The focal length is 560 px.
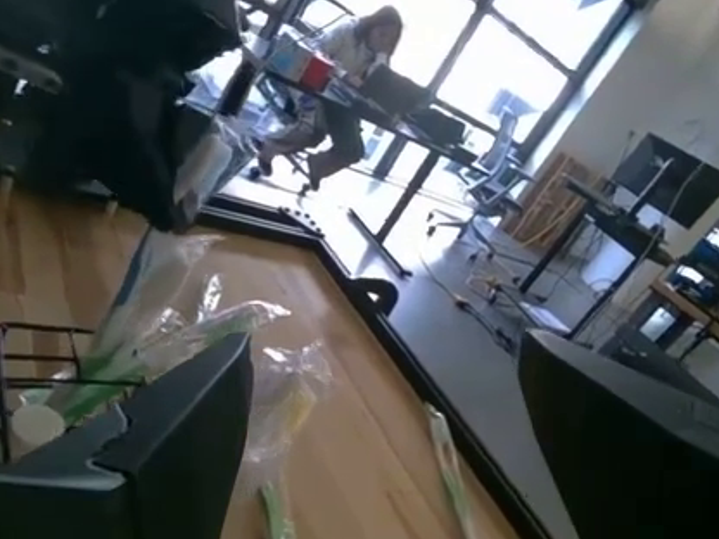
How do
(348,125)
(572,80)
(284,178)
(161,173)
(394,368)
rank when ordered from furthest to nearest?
(572,80), (284,178), (348,125), (394,368), (161,173)

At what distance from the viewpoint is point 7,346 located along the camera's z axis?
395 mm

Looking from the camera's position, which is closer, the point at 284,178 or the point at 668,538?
the point at 668,538

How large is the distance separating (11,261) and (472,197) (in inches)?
167.08

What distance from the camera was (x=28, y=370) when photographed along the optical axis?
0.39m

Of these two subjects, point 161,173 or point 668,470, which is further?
point 161,173

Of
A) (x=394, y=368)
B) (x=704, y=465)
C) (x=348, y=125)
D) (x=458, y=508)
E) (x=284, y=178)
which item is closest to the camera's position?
(x=704, y=465)

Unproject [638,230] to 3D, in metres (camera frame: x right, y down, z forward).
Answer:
(1.673, -0.236, 3.370)

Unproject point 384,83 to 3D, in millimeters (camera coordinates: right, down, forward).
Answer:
(129, -956, 2843)

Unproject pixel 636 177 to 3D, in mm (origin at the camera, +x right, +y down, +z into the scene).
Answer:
(1700, -569, 3435)

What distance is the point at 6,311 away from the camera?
418 millimetres

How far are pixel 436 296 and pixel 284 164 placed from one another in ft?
4.18

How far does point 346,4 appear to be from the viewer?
381.4 centimetres

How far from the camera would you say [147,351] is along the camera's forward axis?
11.69 inches

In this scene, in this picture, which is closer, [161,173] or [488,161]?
[161,173]

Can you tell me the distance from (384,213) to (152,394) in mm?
3894

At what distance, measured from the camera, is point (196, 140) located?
1.026 feet

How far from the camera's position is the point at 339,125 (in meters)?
3.13

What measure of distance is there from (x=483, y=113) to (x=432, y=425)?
4.54 m

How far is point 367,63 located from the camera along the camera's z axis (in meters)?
2.95

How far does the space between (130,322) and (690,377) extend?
3286 mm

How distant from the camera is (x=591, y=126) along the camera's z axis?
4.95m

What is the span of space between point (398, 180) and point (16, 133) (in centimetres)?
379.8
